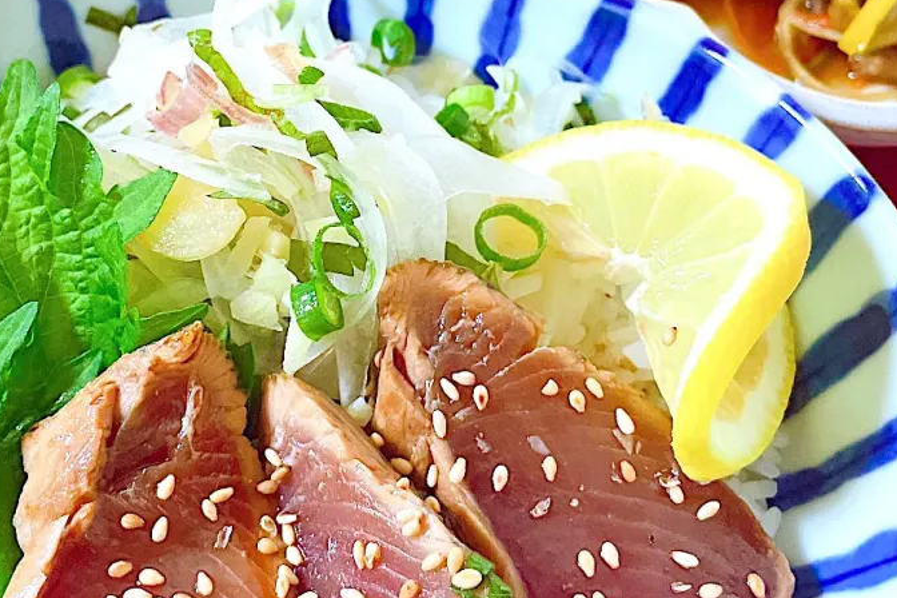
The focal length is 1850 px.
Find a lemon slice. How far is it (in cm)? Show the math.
Location: (693, 271)
Edges: (636, 120), (761, 451)
Span in the image = √((761 - 636)² + (451 - 120)²) = 354 px
Actual span ≈ 4.7 cm
Distance = focal length × actual span / span in the image = 1850 × 4.7 / 354 = 24.6 cm
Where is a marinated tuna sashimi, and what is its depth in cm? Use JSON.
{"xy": [606, 575], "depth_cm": 22.9}
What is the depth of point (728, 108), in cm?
26.4
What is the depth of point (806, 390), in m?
0.253
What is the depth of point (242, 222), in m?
0.250
